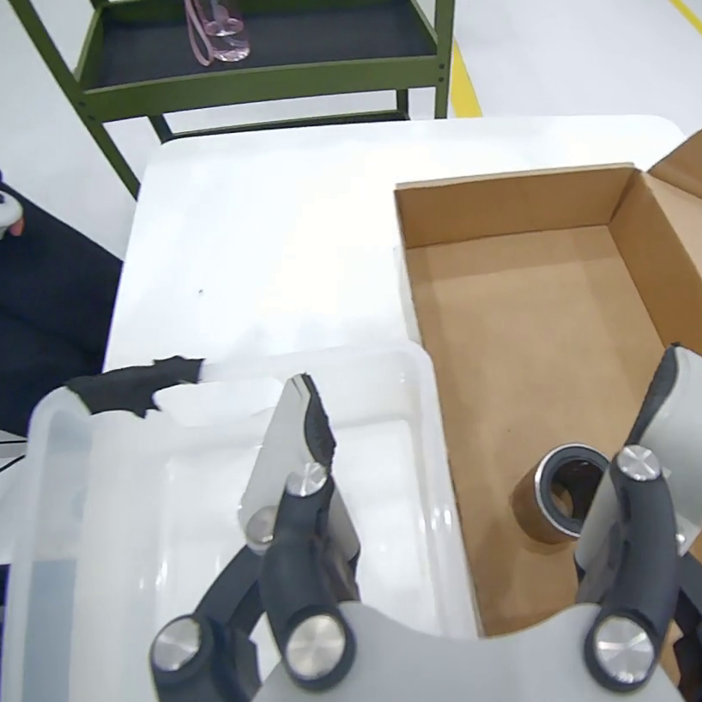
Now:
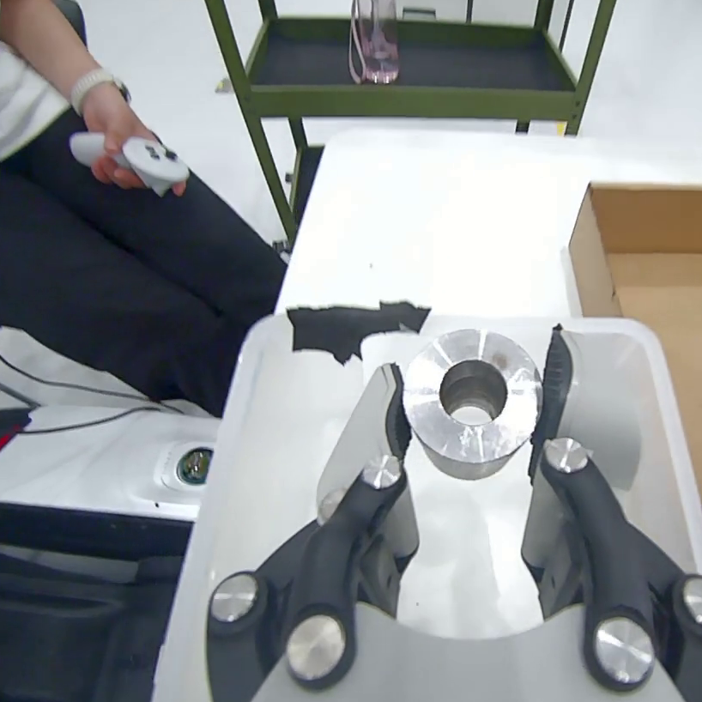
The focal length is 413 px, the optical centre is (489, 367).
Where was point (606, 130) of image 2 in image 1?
[495, 79]
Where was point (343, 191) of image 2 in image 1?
[167, 214]
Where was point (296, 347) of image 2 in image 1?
[93, 411]
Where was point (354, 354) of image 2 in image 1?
[150, 407]
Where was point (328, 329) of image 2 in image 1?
[113, 391]
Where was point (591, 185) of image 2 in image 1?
[398, 187]
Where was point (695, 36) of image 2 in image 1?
out of view
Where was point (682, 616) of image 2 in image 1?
on the gripper
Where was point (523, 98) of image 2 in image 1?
[384, 66]
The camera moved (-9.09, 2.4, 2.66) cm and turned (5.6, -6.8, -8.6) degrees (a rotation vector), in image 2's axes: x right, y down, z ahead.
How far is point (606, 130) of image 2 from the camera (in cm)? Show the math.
In image 1: (495, 79)
Lens distortion: too large to triangulate
Depth: about 158.9 cm
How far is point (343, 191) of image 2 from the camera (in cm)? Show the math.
In image 1: (167, 214)
Lens distortion: too large to triangulate
Depth: about 38.8 cm
